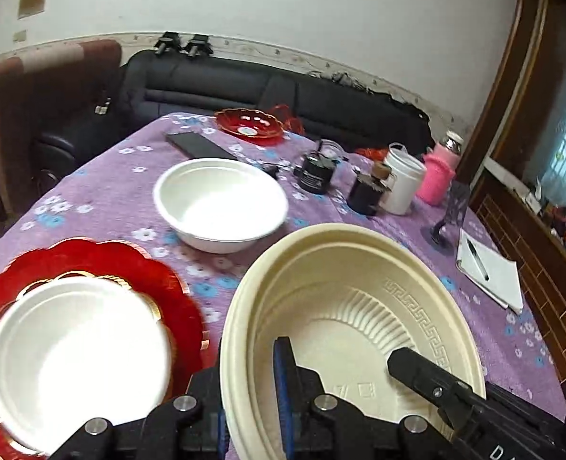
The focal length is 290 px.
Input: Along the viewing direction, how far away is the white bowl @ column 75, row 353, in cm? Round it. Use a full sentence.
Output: The z-distance from the camera to the white bowl @ column 75, row 353 is 15 cm.
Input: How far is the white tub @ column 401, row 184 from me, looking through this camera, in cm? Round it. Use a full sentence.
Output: The distance between the lens and the white tub @ column 401, row 184 is 51 cm.
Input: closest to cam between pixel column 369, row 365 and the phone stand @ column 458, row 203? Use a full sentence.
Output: In the comparison between pixel column 369, row 365 and the phone stand @ column 458, row 203, the closer to the camera is pixel column 369, row 365.
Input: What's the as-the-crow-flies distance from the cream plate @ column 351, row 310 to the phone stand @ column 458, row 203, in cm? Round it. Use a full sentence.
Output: A string stretched from the cream plate @ column 351, row 310 to the phone stand @ column 458, row 203 would measure 44 cm.
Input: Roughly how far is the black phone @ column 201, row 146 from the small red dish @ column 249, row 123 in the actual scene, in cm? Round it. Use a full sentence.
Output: The small red dish @ column 249, row 123 lies at a distance from the black phone @ column 201, row 146 of about 21 cm.
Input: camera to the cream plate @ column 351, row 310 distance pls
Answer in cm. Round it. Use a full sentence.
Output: The distance from the camera to the cream plate @ column 351, row 310 is 16 cm.
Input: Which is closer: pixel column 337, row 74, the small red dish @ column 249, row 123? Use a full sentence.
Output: Of pixel column 337, row 74 and the small red dish @ column 249, row 123, the one in front from the camera's view is the small red dish @ column 249, row 123.
